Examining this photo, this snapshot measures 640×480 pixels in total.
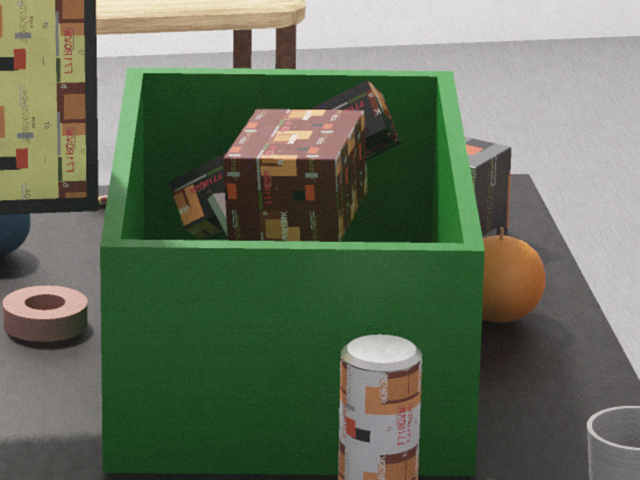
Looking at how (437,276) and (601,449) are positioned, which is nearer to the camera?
(601,449)

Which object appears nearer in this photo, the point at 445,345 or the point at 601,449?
the point at 601,449

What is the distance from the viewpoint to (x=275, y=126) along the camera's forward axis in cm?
216.0

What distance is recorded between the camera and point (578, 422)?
2099 millimetres

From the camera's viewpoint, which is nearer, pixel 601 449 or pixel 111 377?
pixel 601 449

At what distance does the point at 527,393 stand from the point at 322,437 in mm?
209

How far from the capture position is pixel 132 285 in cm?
195.8

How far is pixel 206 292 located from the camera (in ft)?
6.432

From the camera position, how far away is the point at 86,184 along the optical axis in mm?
2112

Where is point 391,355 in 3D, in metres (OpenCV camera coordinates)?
(0.047, 0.075, 1.877)

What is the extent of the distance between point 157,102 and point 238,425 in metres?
0.389

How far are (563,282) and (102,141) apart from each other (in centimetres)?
241.3

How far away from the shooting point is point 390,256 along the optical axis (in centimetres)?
195.2

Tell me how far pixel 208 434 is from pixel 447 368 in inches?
6.78

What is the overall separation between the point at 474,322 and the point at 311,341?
112 millimetres

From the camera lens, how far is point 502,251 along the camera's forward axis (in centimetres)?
223.6

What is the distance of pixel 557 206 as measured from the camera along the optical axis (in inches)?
175.17

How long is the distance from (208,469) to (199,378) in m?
0.070

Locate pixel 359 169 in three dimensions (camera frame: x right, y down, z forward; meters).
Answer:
(0.030, -0.053, 2.174)

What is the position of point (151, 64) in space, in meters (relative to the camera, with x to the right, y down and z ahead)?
(-0.295, -0.307, 5.053)

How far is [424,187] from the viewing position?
2327 mm
